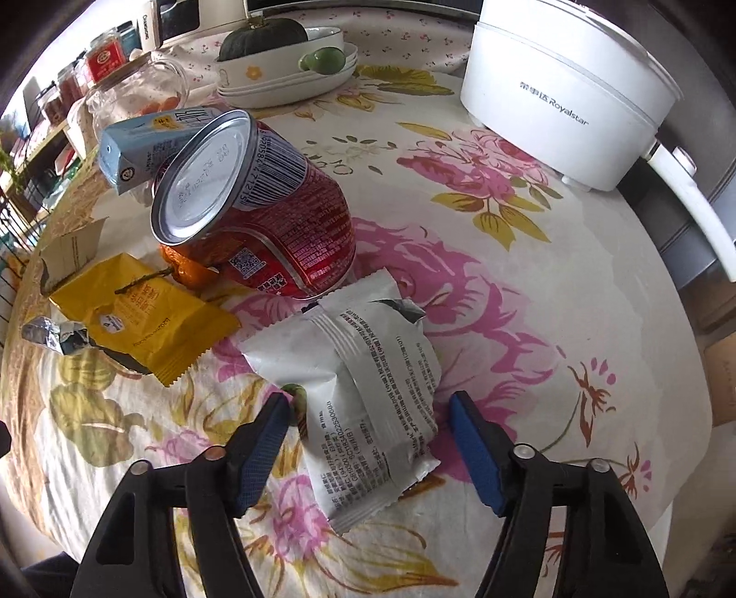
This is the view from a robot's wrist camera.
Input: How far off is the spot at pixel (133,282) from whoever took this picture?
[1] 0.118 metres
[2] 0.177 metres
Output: [1]
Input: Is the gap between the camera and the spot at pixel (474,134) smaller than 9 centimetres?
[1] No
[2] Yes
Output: [1]
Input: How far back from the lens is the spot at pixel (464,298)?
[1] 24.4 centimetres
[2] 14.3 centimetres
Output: [2]
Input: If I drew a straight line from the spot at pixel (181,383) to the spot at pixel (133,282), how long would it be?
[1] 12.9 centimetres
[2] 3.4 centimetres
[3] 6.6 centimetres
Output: [3]
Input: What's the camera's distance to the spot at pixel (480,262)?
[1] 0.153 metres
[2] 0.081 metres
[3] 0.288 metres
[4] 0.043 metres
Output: [1]
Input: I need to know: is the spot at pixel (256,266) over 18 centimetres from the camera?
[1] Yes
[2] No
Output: [2]
